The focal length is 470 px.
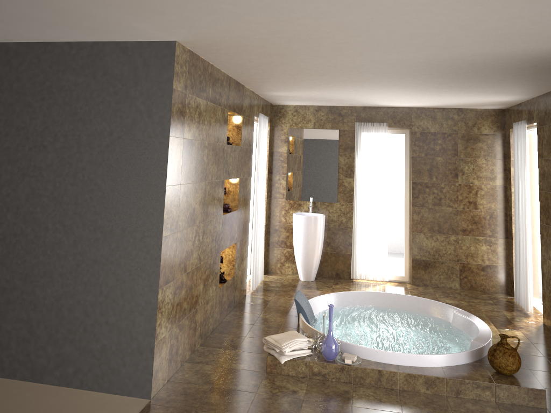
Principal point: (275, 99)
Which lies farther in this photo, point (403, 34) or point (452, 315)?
point (452, 315)

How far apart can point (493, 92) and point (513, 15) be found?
112 inches

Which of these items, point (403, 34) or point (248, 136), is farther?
point (248, 136)

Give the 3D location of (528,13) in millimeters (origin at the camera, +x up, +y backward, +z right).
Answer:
(474, -2550, 1386)

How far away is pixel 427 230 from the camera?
6.54m

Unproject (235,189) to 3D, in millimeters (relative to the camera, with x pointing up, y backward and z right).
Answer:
(-1020, -5302, -451)

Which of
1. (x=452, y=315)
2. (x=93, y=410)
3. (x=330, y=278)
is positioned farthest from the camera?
(x=330, y=278)

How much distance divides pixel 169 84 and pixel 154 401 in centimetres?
217

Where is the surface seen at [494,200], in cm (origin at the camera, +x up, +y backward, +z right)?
(-139, -643, 303)

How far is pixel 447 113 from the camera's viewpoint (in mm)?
6702

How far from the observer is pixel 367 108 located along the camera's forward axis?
22.7 feet

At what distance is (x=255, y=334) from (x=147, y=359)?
1.46 m

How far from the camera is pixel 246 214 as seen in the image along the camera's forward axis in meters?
5.64

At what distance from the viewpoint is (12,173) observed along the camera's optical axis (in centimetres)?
358

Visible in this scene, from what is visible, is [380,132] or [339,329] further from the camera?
[380,132]

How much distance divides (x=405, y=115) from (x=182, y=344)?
4.43m

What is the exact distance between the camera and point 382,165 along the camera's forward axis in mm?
6754

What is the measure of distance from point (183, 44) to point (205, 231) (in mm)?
1722

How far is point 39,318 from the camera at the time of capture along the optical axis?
11.1 feet

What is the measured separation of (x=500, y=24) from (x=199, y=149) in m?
2.50

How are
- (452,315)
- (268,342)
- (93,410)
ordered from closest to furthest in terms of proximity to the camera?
1. (93,410)
2. (268,342)
3. (452,315)

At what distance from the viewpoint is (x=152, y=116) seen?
3.43 m

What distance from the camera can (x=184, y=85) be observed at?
365cm
